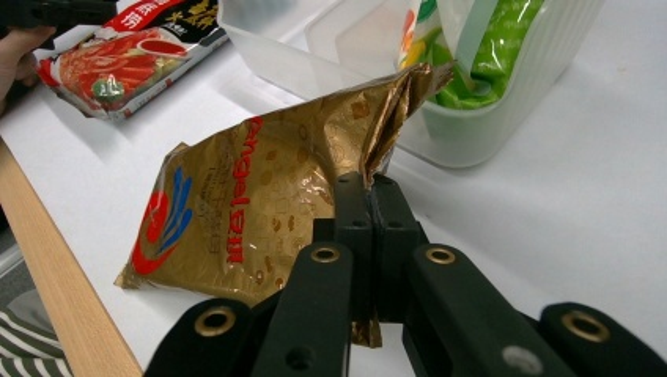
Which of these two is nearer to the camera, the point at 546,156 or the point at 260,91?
the point at 546,156

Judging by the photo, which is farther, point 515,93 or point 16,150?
point 16,150

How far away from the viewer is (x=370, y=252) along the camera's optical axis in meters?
0.080

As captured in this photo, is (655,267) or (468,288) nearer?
(468,288)

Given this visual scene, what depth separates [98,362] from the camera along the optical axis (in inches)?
6.83

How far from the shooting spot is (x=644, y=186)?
161 millimetres

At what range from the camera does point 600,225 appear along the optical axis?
155 millimetres

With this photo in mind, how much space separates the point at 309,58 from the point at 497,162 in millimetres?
122

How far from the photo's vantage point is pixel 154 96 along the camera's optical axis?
0.304 metres

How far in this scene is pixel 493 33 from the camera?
132mm

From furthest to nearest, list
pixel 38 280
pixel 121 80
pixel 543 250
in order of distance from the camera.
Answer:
pixel 121 80
pixel 38 280
pixel 543 250

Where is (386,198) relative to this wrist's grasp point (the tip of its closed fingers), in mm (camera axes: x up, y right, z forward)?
(4, 6, -19)

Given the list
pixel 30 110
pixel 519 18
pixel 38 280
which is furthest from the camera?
pixel 30 110

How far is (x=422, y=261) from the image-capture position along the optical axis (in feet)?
0.230

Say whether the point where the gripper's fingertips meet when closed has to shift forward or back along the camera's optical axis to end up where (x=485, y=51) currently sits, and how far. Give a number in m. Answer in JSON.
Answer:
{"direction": "forward", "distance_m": 0.021}

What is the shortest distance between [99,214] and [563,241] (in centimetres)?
27.9

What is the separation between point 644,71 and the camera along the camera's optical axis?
0.656 feet

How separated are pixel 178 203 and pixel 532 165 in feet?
0.605

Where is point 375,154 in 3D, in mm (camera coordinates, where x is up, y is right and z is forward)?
(11, 13, 108)

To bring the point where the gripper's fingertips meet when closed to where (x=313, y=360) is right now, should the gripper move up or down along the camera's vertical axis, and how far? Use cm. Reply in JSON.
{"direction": "down", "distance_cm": 1.7}

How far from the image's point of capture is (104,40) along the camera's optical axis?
1.129 feet

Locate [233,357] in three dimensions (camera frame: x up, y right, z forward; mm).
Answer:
(-25, -15, 50)

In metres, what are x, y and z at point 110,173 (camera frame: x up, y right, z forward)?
(0.011, -0.170, 0.260)

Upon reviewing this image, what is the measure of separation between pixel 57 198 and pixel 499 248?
305mm

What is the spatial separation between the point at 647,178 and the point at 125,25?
442 mm

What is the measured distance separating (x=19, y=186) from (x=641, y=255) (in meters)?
0.422

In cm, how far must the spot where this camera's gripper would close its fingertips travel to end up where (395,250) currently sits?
3.5
